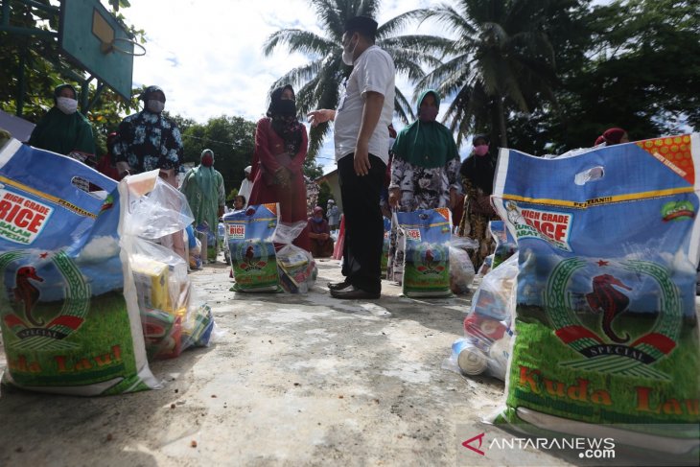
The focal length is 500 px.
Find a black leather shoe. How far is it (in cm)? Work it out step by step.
Location: (354, 294)
Endpoints: (331, 292), (379, 295)
Size in pixels = √((379 − 331)² + (295 − 292)²) = 48 px
Real size ≈ 28.4 cm
Depth = focal length × real size / size in pixels = 500 × 28.4 / 48 = 295.8 cm
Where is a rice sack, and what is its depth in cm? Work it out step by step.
Location: (426, 251)
Endpoints: (425, 209), (427, 295)
Size in pixels = √((427 − 425)² + (295 − 209)²) = 86 px
Real size ≈ 53.8 cm
Depth = focal length × real size / size in pixels = 500 × 53.8 / 86 = 312.8 cm
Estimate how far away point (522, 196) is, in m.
1.471
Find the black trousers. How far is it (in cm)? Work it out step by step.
Location: (362, 223)
Endpoints: (353, 154), (364, 291)
Size in pixels = √((364 − 353)² + (291 − 154)²) = 137 px
Real size ≈ 82.0 cm
Depth = focal length × real size / size in pixels = 500 × 82.0 / 137 = 299.3 cm
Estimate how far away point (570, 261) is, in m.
1.382
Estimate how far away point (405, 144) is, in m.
3.591
